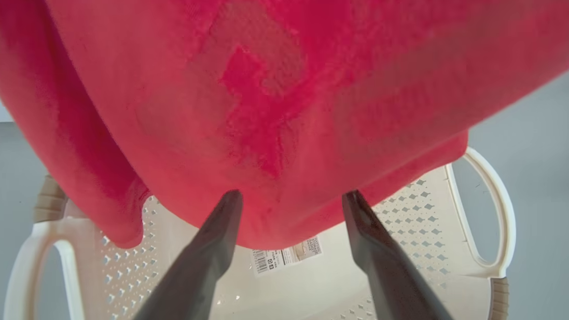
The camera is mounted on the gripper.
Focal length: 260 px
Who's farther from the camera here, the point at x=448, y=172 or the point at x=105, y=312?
The point at x=448, y=172.

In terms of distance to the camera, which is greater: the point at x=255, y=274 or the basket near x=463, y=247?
The point at x=255, y=274.

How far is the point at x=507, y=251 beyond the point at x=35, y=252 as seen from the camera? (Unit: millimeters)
54 mm.

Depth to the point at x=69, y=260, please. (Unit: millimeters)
131 mm.

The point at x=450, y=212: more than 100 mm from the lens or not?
Yes.

